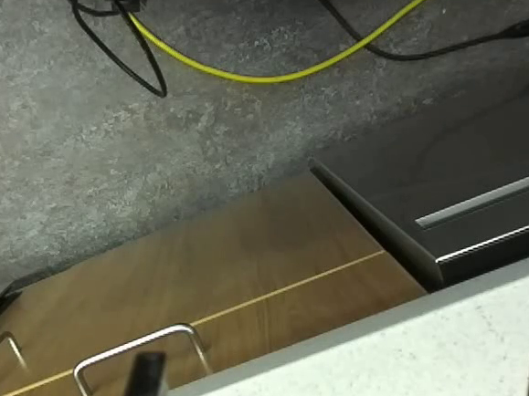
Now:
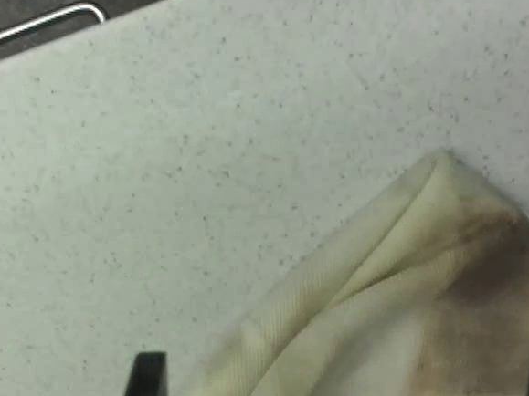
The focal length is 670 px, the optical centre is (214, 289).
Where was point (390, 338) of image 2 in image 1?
out of view
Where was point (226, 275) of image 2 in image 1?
out of view
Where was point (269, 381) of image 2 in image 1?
out of view
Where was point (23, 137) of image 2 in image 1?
out of view
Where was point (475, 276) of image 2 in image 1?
out of view
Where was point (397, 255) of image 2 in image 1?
out of view
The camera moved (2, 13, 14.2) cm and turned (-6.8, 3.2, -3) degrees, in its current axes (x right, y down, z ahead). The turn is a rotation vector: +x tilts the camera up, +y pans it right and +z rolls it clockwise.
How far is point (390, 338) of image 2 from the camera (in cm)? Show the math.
In image 1: out of view, so can't triangulate
Depth ≈ 33.7 cm
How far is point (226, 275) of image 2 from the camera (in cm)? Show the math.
In image 1: out of view, so can't triangulate
Depth ≈ 33.9 cm
